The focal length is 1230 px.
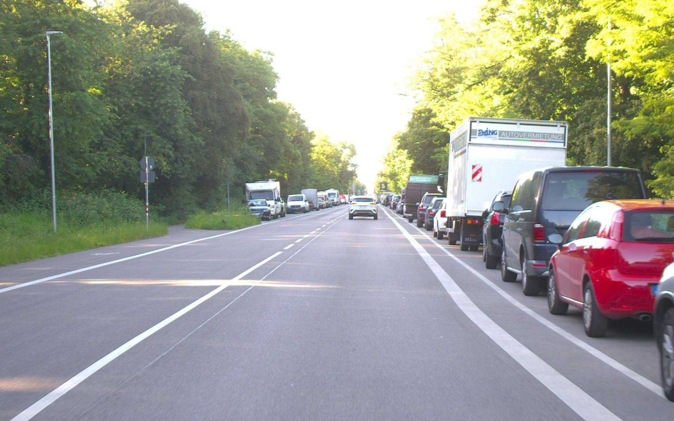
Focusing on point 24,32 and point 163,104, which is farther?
point 163,104

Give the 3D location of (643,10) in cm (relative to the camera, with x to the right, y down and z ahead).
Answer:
(1049, -678, 4194)

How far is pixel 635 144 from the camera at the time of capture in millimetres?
43843

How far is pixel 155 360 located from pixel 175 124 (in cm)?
6496

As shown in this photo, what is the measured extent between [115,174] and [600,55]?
3949cm

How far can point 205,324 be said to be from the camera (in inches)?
566

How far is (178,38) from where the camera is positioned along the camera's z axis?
7807 cm

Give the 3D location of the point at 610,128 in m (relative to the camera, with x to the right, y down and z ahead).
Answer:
(9.96, -2.96, 44.67)

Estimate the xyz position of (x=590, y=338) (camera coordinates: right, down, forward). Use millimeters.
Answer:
(2811, 1411, 13615)

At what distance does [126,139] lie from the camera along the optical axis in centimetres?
6825

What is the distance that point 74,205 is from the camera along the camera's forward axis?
5746cm

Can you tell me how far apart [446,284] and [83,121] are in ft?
125

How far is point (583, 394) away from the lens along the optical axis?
31.4ft

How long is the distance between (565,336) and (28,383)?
6.20m

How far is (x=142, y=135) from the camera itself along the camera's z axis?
71.6 meters

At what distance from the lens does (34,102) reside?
62.6 metres

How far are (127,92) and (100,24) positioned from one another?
35.2 feet

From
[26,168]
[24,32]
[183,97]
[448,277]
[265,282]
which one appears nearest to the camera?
[265,282]

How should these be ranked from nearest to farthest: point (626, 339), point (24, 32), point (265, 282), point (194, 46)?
point (626, 339), point (265, 282), point (24, 32), point (194, 46)

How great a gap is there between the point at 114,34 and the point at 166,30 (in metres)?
9.53

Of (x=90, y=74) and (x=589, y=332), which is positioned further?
(x=90, y=74)

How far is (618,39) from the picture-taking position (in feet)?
135

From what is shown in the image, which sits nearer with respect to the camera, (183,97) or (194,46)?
(183,97)
